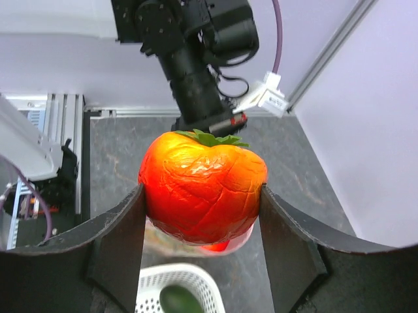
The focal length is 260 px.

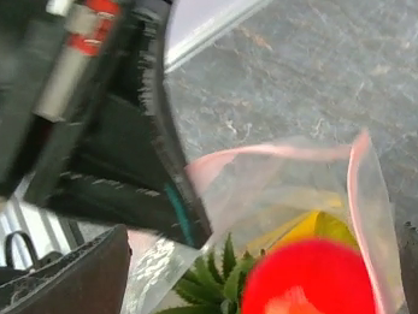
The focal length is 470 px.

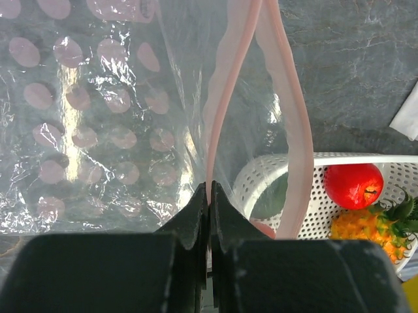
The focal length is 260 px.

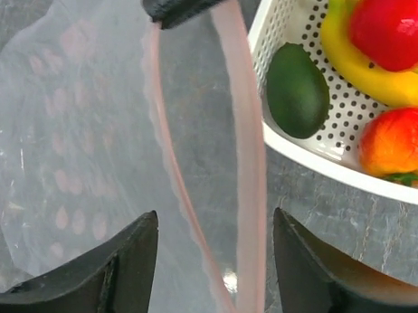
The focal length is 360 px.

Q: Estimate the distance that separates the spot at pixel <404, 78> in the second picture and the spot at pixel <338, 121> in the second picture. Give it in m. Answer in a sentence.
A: My estimate is 0.090 m.
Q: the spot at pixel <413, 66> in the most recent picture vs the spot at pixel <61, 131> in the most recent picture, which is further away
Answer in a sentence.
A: It would be the spot at pixel <61, 131> in the most recent picture.
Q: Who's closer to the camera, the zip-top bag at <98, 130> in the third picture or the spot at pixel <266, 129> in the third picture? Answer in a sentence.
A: Pretty sure it's the zip-top bag at <98, 130> in the third picture.
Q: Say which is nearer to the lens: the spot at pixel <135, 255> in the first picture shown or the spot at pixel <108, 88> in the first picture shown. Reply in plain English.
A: Going with the spot at pixel <135, 255> in the first picture shown.
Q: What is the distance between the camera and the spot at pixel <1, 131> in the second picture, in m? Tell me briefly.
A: 0.176 m from the camera.
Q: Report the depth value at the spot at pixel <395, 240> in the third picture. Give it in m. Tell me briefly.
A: Estimated at 0.377 m.
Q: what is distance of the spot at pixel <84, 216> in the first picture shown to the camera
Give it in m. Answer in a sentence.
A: I'd estimate 0.567 m.
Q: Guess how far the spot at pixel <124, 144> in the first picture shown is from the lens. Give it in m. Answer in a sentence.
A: The camera is 0.693 m from the spot at pixel <124, 144> in the first picture shown.
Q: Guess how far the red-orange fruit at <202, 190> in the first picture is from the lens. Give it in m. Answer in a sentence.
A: Its depth is about 0.127 m.
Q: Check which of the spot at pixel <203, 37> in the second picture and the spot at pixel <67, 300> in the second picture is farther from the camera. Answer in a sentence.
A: The more distant is the spot at pixel <203, 37> in the second picture.
